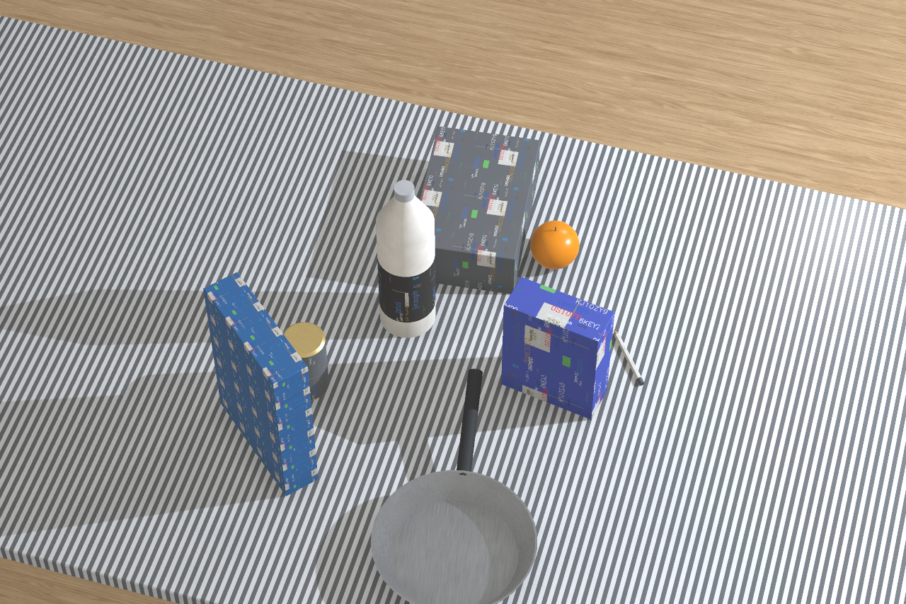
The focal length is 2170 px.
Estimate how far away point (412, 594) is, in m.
3.108
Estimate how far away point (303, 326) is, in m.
3.252
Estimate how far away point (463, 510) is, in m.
3.193
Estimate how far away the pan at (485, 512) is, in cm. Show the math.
True size ≈ 19.7 cm
Edge pixels: (426, 474), (536, 545)
Size in the image = √((536 - 426)² + (545 - 474)²) = 131 px
Depth = focal length · true size / size in the image = 2170 · 19.7 / 131 = 326.3 cm
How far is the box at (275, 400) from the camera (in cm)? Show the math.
True size ≈ 28.4 cm
Edge pixels: (205, 301), (316, 458)
Size in the image = √((316 - 205)² + (458 - 301)²) = 192 px
Depth = focal length · true size / size in the image = 2170 · 28.4 / 192 = 321.0 cm
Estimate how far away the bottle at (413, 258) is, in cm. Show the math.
True size ≈ 8.6 cm
Edge pixels: (377, 259), (434, 258)
Size in the image = √((434 - 377)² + (259 - 258)²) = 57 px
Depth = focal length · true size / size in the image = 2170 · 8.6 / 57 = 327.4 cm
